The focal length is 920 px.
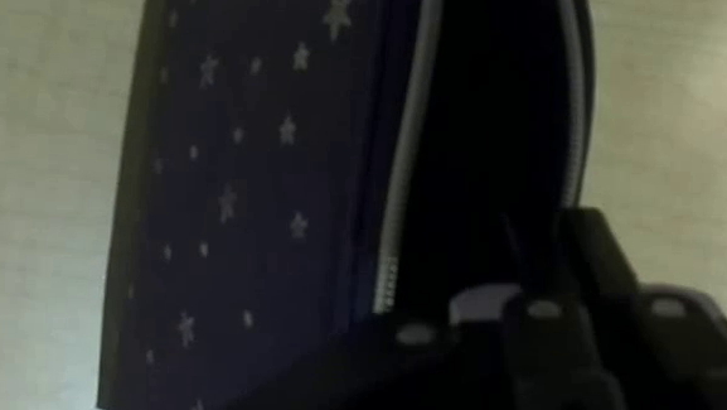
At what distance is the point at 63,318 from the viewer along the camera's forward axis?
0.27m

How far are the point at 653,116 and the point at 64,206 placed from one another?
0.19 m

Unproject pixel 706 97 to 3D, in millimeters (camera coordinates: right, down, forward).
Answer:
(117, -37, 312)

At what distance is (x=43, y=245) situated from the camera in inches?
10.39

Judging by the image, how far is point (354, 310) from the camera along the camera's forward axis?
140mm

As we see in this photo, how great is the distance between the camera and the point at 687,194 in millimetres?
321

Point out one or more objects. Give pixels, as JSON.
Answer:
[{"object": "pouch", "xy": [267, 145]}]

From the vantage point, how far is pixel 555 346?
0.385 feet

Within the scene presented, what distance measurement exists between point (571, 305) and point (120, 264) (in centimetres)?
17.5

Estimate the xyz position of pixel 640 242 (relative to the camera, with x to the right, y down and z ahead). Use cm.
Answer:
(9.7, 1.3, 32.1)

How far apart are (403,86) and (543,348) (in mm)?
48

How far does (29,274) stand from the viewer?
10.44 inches

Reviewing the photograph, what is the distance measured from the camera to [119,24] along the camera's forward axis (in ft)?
0.83

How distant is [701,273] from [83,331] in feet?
0.70

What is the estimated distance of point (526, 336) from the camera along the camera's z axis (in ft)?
0.39
